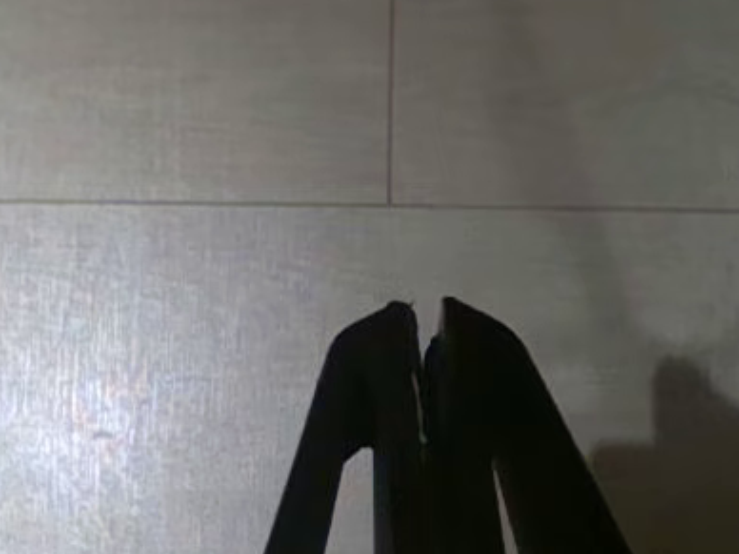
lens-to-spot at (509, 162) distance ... 62.4 cm
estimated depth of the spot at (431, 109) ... 62.6 cm
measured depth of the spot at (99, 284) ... 61.4 cm
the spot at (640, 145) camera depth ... 62.6 cm
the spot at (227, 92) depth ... 62.5 cm
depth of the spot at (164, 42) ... 62.7 cm
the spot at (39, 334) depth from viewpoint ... 61.1 cm
